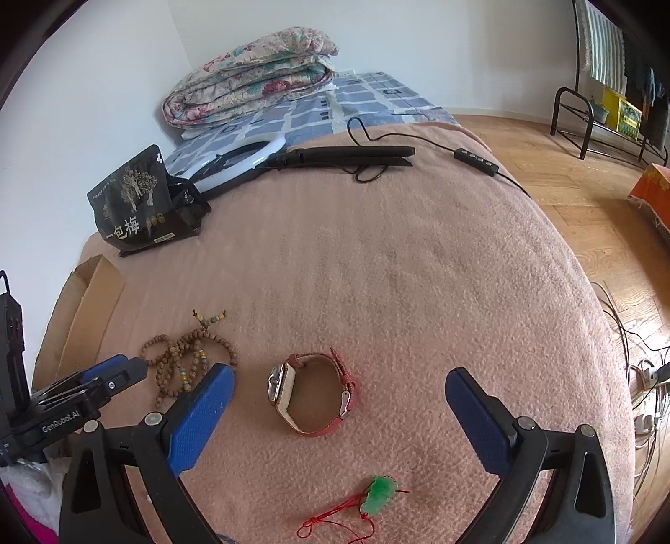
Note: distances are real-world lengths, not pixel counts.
1. Please determine how far apart the point at (254, 379) and the point at (233, 445) are. Round it. Say it as you would aloud.
six centimetres
2. The point at (269, 272) or the point at (434, 265): which one is nearer the camera?
the point at (434, 265)
3. How far from the camera would you say the point at (233, 445) is? Round it. Say it as you would aloud.
sixteen centimetres
4. For the point at (218, 299) and the point at (254, 379), which is farther from the camera?
the point at (218, 299)
5. Which is at a greater distance from the camera, the point at (321, 458) or the point at (329, 209)?
the point at (329, 209)
6. How far does the point at (329, 209) sit from the point at (321, 458)? Round it. Say it as you would aloud.
twenty-five centimetres
